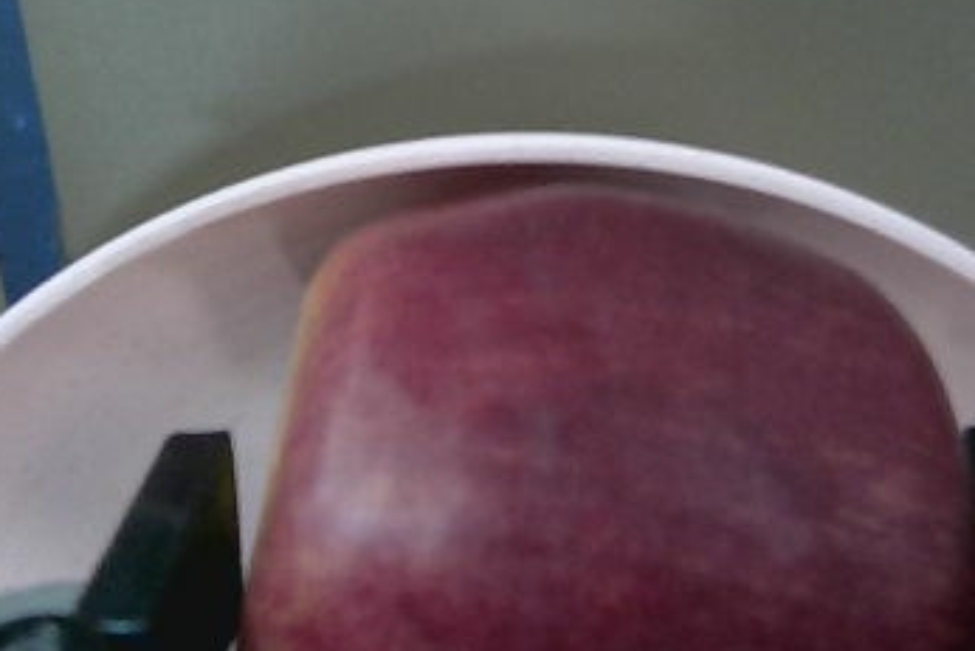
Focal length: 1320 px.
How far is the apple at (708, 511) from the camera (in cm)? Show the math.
Real size ≈ 6.2 cm
Edge pixels: (266, 511), (970, 511)
Size in pixels = 970 - 266 = 704 px
Distance = focal length × real size / size in pixels = 1320 × 6.2 / 704 = 11.6 cm
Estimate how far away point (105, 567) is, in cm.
11.7
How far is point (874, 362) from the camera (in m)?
0.122
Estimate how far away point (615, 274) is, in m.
0.121
